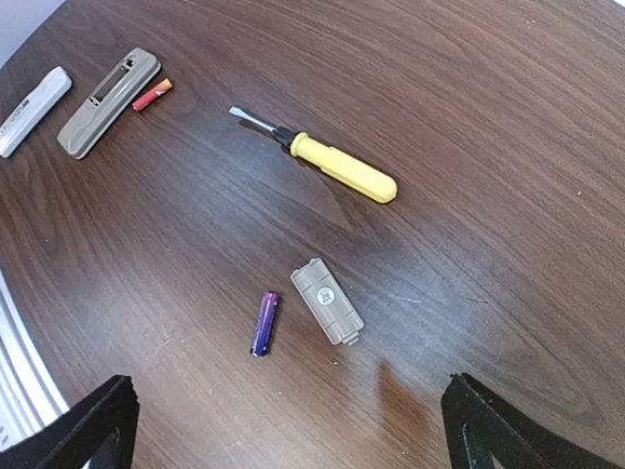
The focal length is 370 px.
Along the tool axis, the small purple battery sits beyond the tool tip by 128 mm.
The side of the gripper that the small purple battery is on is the left.
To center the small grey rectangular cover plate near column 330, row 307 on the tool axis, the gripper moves 28 mm to the right and 66 mm down.
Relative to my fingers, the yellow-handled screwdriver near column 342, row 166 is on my right.
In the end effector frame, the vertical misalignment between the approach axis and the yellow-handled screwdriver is 12 mm up.
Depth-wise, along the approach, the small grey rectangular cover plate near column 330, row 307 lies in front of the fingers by 125 mm.
